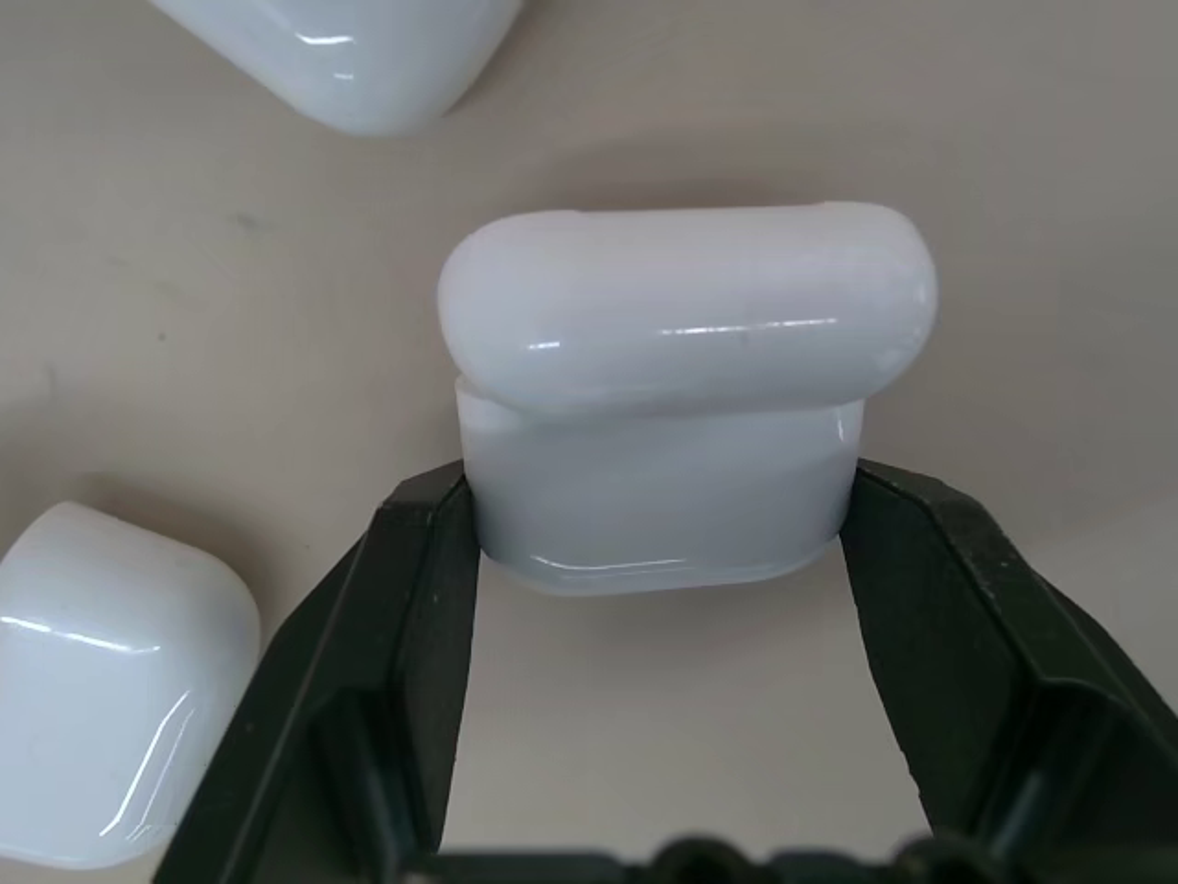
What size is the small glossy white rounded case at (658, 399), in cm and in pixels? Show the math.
Physical span ≈ 4.5 cm
Edge pixels: (459, 406), (872, 393)
Span in pixels = √((872 − 459)² + (406 − 393)²) = 413 px
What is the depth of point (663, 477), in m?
0.085
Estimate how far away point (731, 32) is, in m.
0.077
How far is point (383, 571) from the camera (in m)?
0.072
